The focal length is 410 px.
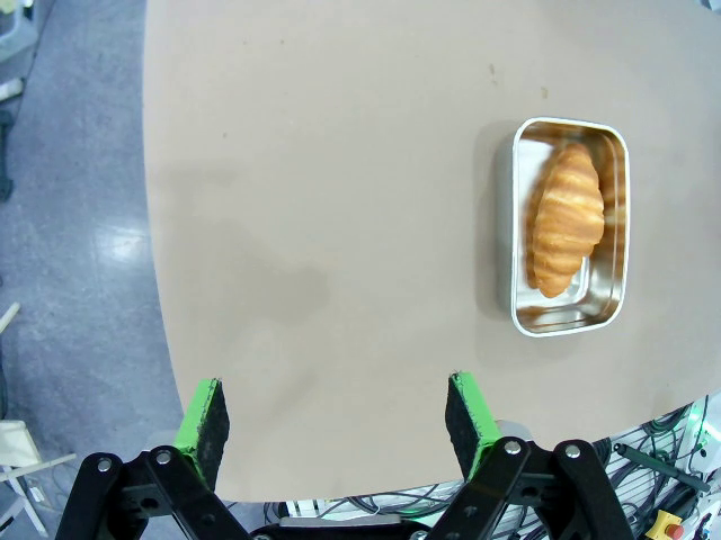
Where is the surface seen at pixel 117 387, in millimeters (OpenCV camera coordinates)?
(-857, 399, 1239)

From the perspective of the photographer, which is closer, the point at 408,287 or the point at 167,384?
the point at 408,287

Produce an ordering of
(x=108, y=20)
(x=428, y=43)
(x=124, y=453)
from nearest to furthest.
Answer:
(x=428, y=43), (x=108, y=20), (x=124, y=453)

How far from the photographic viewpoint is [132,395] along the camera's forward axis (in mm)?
1250

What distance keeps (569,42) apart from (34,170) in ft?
5.027

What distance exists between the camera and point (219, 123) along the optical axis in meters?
0.321

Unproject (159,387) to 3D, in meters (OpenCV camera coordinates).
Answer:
(-0.686, 0.386, 1.253)

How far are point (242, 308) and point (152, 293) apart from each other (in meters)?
1.003

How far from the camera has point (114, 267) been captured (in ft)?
3.811

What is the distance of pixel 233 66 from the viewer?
312 millimetres

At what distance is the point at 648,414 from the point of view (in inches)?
17.11

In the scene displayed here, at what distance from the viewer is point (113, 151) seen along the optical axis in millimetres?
1092

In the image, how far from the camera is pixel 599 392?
0.414 metres

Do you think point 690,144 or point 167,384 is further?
point 167,384

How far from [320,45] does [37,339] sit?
151.0cm

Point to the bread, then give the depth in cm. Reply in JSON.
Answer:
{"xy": [566, 219], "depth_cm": 32.5}

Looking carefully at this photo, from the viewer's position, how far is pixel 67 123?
1.050 meters

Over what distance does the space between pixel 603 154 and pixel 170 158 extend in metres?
0.402
